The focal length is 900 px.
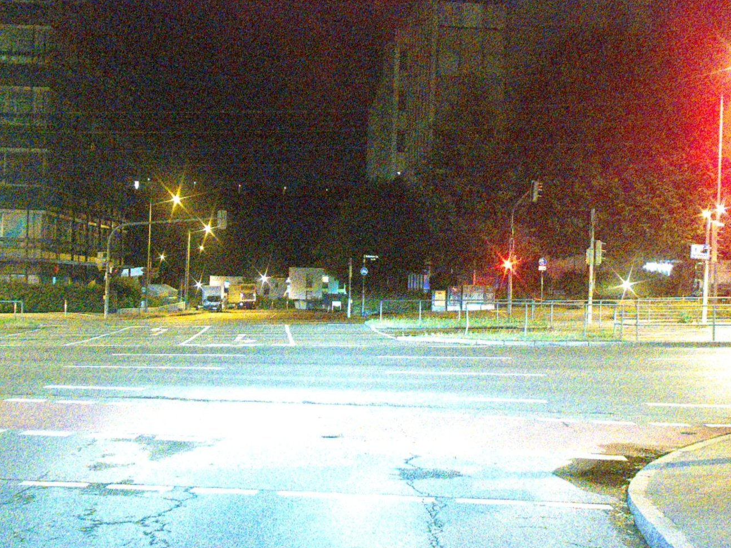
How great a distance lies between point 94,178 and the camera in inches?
2758

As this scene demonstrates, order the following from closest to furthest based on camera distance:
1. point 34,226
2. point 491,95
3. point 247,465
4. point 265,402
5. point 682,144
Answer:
point 247,465 → point 265,402 → point 682,144 → point 34,226 → point 491,95

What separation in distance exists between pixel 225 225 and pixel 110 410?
4183cm

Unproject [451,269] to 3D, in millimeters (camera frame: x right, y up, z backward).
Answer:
(6039, 266, -63514)

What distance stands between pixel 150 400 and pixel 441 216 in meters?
42.8

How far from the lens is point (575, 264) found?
62.9 m

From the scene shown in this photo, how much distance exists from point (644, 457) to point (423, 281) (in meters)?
56.3

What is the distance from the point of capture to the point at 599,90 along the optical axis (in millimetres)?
53766

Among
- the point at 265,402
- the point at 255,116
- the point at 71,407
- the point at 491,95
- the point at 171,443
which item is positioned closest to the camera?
the point at 171,443

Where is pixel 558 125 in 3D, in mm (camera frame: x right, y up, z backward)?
(11444, 8413, -54040)

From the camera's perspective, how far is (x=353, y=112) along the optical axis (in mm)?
27474

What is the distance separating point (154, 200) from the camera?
67702 mm

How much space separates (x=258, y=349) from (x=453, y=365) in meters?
5.91

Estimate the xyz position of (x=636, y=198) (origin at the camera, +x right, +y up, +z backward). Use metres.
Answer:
(15.78, 4.18, -53.06)

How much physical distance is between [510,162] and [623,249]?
9.40 m

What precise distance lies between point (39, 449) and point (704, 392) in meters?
10.6

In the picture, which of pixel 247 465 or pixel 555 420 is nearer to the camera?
pixel 247 465

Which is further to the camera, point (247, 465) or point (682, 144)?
point (682, 144)

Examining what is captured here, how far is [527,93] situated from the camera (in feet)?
189

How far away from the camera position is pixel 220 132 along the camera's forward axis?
31.1 m

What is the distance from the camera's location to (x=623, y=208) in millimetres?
53300

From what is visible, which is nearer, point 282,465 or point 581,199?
point 282,465

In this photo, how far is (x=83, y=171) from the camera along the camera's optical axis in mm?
66550
